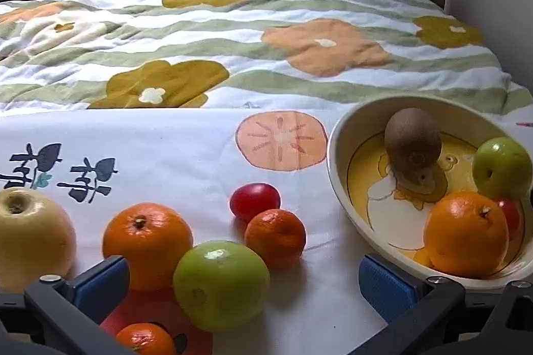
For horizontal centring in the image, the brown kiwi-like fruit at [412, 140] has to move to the left.
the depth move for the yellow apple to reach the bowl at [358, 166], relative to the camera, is farther
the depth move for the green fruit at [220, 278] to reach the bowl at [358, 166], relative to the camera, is farther
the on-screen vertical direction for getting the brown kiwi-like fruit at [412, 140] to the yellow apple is down
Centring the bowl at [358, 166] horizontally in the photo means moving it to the left.
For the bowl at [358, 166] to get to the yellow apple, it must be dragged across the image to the left.
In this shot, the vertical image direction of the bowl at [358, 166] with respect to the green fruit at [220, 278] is up.
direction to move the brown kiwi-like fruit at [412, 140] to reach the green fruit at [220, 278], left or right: left
